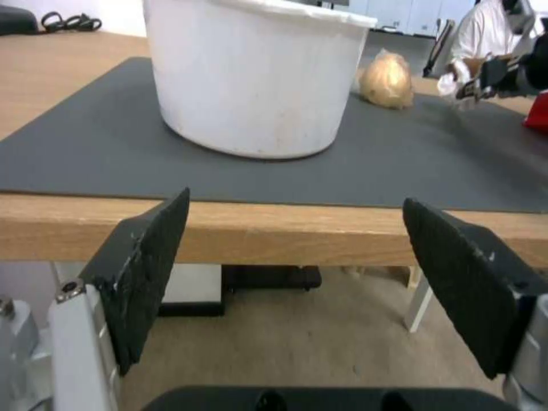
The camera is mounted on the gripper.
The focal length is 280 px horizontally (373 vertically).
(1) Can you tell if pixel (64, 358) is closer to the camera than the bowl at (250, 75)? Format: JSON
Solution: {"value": true}
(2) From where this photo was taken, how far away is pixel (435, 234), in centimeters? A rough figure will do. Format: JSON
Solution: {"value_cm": 11}
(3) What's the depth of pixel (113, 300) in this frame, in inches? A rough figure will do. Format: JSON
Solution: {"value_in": 3}
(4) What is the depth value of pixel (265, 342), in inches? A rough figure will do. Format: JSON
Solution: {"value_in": 41}
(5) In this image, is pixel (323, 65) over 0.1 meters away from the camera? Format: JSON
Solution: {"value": true}
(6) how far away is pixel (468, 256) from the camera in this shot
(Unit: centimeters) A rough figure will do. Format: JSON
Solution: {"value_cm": 9}
